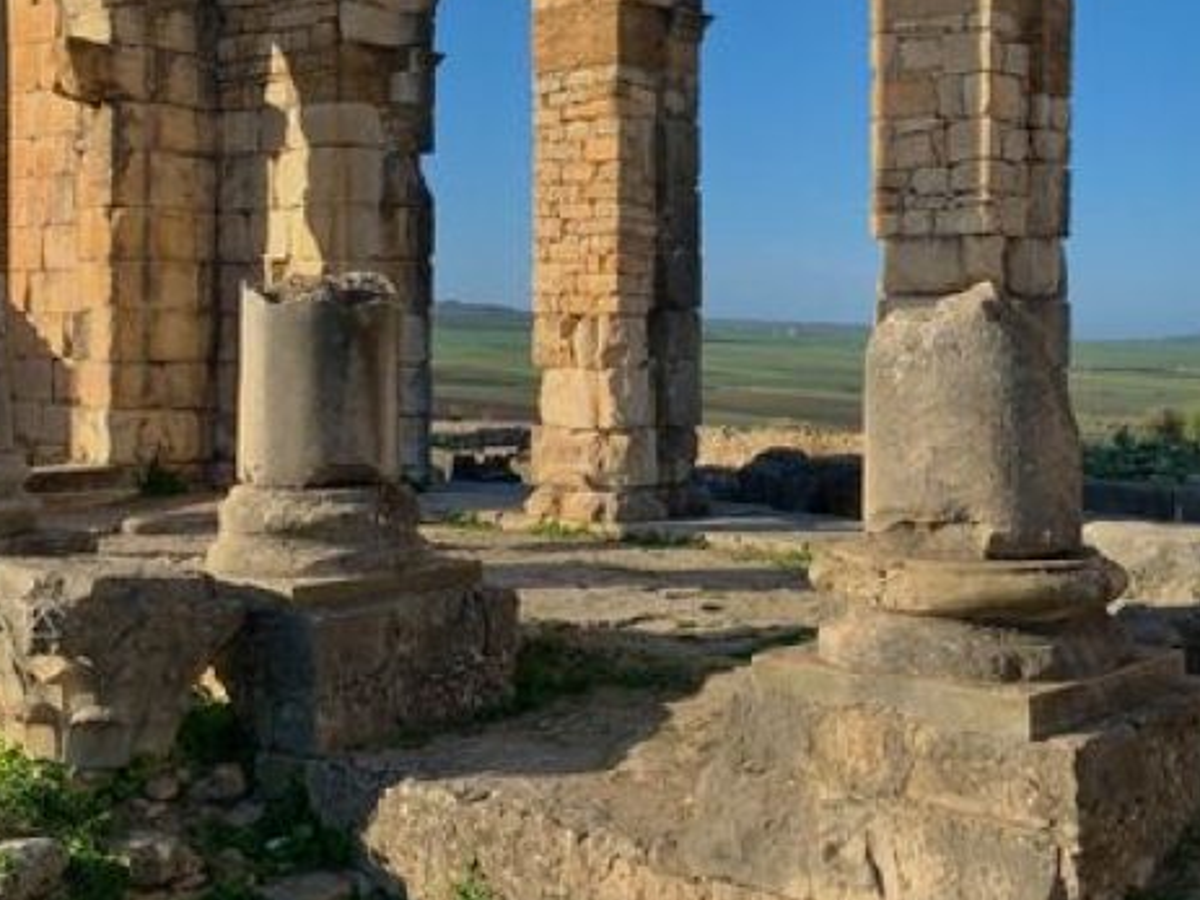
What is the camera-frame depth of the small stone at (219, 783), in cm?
612.5
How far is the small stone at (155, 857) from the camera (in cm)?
545.7
